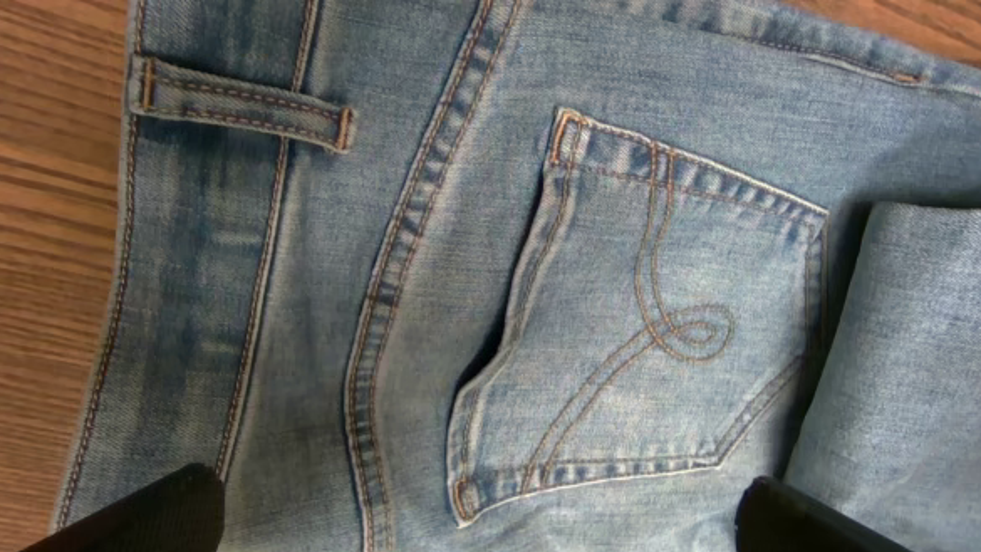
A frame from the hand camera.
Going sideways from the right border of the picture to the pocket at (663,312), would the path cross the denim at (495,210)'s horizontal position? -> no
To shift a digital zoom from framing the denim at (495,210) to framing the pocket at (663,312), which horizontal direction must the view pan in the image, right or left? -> right
